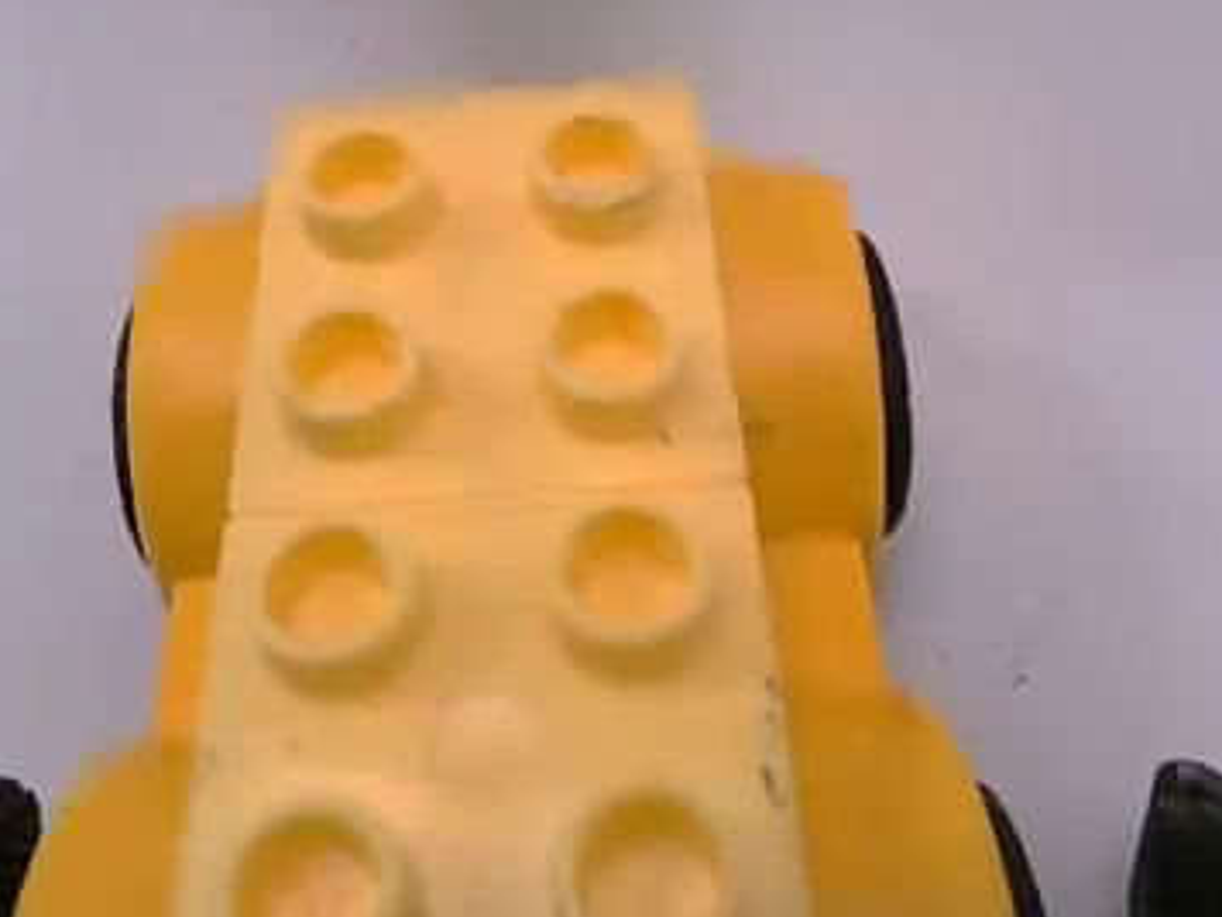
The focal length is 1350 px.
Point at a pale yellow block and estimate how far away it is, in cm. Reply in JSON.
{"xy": [485, 303], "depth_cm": 9.1}
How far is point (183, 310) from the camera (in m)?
0.101
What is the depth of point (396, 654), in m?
0.075
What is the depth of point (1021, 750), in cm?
11.1
